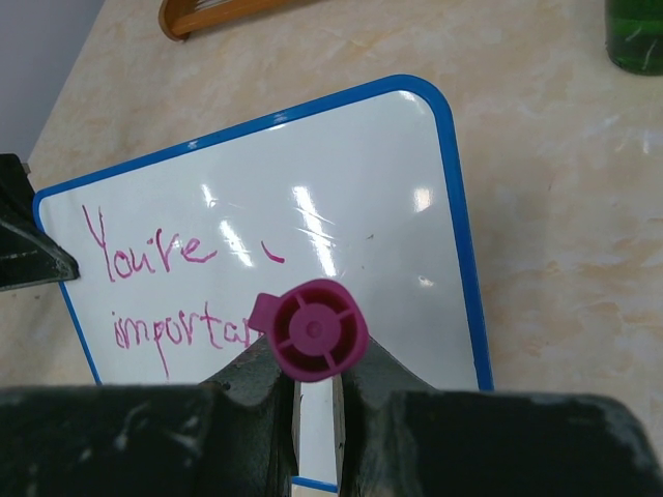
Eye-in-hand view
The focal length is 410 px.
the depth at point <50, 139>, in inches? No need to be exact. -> Its depth is about 25 in.
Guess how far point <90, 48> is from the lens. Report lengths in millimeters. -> 666 mm or so.
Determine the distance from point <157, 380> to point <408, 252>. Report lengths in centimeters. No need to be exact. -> Somewhere around 21 cm.
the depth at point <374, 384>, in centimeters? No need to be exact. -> The depth is 8 cm.
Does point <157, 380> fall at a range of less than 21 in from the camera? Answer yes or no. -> yes
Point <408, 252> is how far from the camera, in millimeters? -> Looks like 175 mm.
